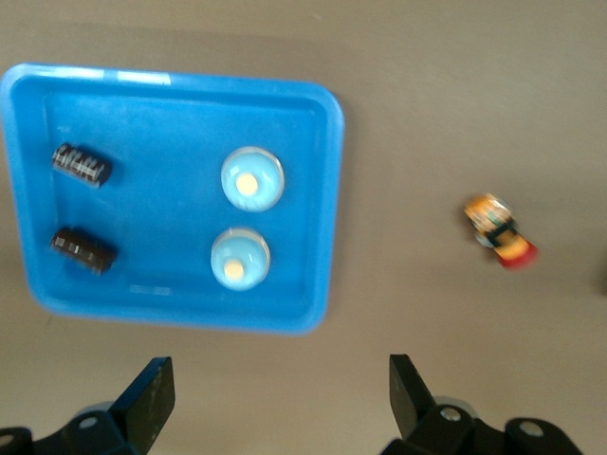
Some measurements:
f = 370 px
Now determine: point 364,359 or point 413,97, which is farther from the camera?
=> point 364,359
distance from camera to point 153,226? [inches] Digits only.
=> 16.3
Along the viewing direction, how far away is point 156,41? [inches] Digits only.
=> 14.2
Tell me how far into the scene point 331,274 sits, measured from the camera. [inches] Digits only.
=> 16.7
